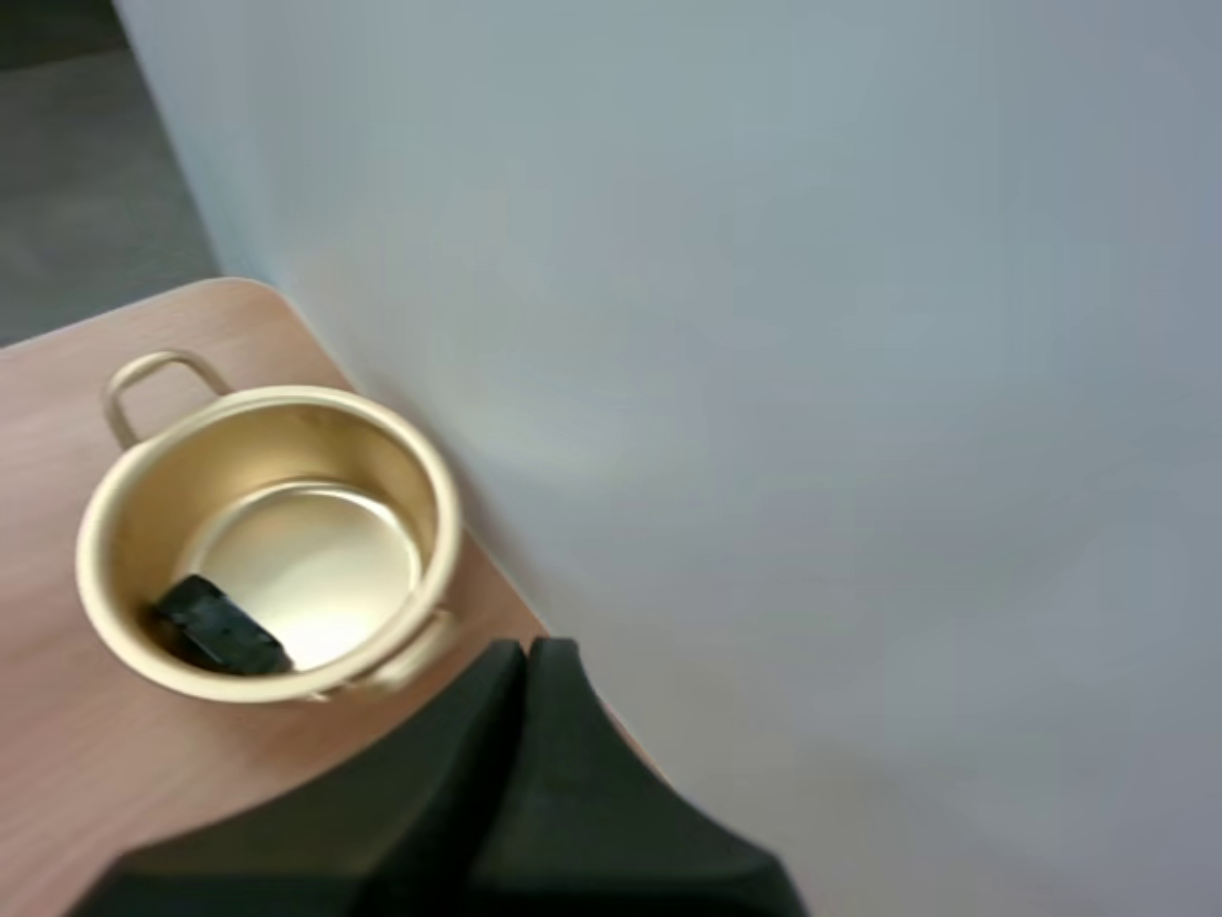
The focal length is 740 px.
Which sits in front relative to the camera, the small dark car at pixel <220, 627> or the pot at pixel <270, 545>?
The small dark car
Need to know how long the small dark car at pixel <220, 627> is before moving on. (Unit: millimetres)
Around 58 mm
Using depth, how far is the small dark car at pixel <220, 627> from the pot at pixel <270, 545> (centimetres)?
Around 9.3 cm
